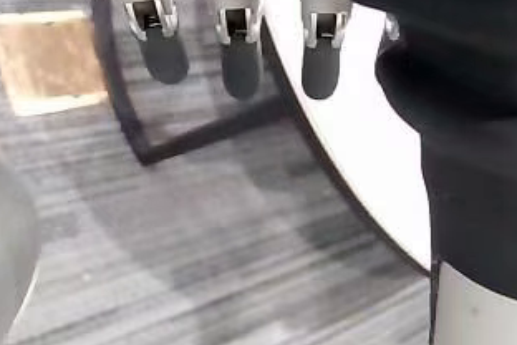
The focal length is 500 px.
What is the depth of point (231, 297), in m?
0.599
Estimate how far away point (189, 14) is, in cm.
59.5
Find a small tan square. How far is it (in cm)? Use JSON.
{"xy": [45, 55], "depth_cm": 51.7}
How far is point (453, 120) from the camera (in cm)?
6.1
